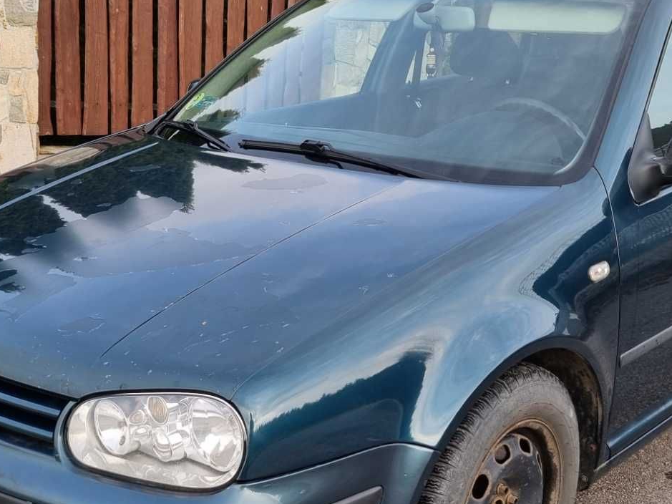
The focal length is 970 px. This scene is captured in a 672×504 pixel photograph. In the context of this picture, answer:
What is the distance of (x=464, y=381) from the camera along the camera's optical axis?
201 centimetres

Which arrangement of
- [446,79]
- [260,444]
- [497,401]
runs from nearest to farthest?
[260,444], [497,401], [446,79]

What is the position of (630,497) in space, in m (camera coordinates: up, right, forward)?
(-0.79, 0.95, 3.06)

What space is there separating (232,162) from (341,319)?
0.99 m

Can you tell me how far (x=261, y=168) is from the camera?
271cm

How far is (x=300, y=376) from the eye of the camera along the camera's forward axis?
1815mm

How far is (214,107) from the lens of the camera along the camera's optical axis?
129 inches

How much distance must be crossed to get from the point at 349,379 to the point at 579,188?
2.96 ft

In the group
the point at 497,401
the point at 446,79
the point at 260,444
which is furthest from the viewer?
the point at 446,79

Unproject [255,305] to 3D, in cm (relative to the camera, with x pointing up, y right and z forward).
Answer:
(-11, -16, 197)

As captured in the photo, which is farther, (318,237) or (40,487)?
(318,237)

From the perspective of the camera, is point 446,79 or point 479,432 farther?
point 446,79

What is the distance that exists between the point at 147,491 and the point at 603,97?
1596 mm

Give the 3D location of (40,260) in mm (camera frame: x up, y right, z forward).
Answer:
(-20, -679, 2233)

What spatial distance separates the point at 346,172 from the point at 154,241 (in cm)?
60

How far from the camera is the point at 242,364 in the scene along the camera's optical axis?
71.4 inches

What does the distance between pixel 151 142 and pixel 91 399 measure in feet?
4.67

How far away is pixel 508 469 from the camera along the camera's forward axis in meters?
2.27

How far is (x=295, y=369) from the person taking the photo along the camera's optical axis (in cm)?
182

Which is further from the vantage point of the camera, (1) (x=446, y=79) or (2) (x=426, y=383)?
(1) (x=446, y=79)

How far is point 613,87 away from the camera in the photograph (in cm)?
261

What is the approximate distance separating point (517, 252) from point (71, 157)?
1553 mm

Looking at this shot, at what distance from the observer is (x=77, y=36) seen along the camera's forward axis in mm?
7306
